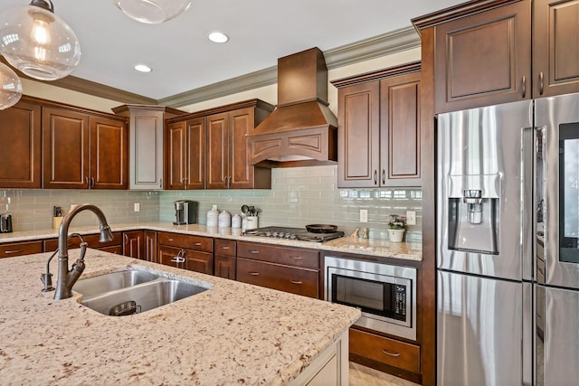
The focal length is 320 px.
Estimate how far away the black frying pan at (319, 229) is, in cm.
310.6
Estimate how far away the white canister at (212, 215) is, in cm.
406.6
